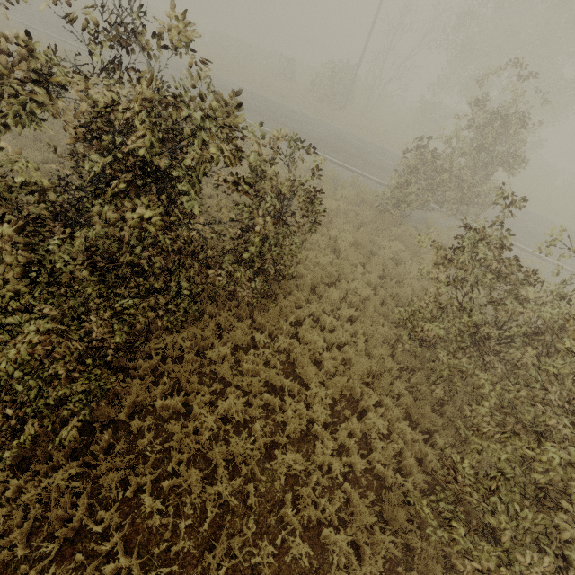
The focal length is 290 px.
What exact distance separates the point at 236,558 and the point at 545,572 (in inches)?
155

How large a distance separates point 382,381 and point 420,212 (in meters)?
11.3

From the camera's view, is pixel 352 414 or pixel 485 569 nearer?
pixel 485 569

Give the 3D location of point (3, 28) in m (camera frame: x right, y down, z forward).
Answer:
(-18.28, -16.66, 18.48)

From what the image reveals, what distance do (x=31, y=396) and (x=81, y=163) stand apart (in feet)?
12.1

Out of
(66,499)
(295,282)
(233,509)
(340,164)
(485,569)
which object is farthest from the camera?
(340,164)

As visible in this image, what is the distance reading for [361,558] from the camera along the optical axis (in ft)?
15.2

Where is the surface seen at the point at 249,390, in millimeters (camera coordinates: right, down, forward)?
(-807, 2173, 6074)

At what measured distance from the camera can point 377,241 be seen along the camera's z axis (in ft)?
37.5

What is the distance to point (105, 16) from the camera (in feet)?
95.6

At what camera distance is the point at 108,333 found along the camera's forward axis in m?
4.08

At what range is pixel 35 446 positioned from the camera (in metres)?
4.50

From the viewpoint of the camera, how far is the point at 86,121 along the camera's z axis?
2.73 metres

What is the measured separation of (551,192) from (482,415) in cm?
2783

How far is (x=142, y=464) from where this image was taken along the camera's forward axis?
4.80m

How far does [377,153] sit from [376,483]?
64.1 ft

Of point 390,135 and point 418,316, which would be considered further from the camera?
point 390,135

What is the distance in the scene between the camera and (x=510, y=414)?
5.07 m

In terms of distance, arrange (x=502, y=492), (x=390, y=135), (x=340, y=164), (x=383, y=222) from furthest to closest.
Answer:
(x=390, y=135) > (x=340, y=164) > (x=383, y=222) > (x=502, y=492)

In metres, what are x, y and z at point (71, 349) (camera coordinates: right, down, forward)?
(-2.87, 0.83, 3.82)

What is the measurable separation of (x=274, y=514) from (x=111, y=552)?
2.36 meters

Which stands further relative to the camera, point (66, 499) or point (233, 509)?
point (233, 509)
